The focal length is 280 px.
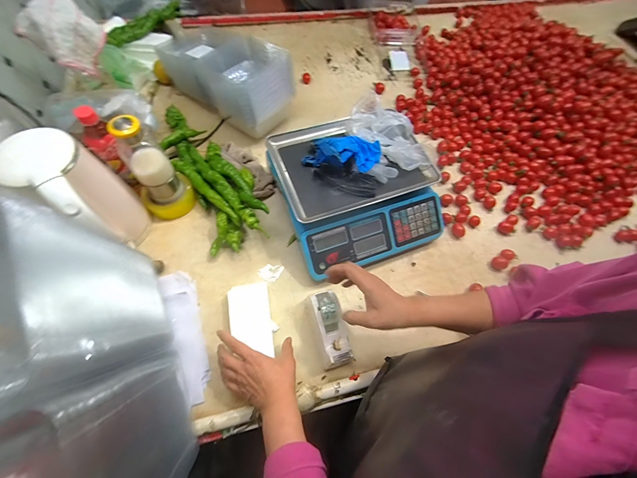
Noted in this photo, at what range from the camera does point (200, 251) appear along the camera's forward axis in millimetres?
628

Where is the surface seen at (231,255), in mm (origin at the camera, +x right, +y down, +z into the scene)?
(-194, 37, 623)

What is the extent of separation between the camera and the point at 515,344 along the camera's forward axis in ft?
0.850

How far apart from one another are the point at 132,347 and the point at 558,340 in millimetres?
463

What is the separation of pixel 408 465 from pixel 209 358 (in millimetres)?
403

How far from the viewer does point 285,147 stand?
2.040 feet

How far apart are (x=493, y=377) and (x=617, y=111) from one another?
1.078 m

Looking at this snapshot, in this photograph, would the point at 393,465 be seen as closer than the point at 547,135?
Yes

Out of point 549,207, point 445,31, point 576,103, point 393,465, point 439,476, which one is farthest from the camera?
point 445,31

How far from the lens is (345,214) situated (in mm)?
576

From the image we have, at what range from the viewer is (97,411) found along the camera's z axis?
0.863ft

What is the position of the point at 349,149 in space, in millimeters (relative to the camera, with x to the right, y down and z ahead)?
(63, -180, 565)

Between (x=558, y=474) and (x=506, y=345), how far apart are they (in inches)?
4.70

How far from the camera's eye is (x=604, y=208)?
0.738m

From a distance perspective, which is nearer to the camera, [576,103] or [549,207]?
[549,207]

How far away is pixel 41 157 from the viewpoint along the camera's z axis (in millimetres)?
422

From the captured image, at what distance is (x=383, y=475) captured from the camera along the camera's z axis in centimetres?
25.9

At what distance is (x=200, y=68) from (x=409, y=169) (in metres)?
0.544

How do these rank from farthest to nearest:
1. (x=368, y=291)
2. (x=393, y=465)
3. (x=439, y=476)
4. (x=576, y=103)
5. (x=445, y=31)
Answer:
1. (x=445, y=31)
2. (x=576, y=103)
3. (x=368, y=291)
4. (x=393, y=465)
5. (x=439, y=476)

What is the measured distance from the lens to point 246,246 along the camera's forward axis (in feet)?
2.074

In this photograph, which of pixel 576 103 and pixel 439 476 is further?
pixel 576 103

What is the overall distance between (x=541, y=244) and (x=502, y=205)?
0.130 meters

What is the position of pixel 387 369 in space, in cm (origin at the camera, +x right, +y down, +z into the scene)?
(11.2, 21.1, 45.4)
